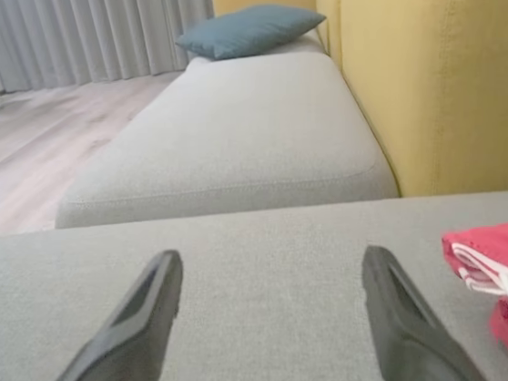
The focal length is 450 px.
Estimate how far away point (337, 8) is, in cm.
158.0
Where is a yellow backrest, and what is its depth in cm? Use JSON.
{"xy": [505, 20], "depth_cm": 50.2}
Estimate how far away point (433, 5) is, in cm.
53.8
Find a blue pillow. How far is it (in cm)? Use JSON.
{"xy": [247, 32], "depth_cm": 167.5}
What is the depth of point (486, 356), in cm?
28.0
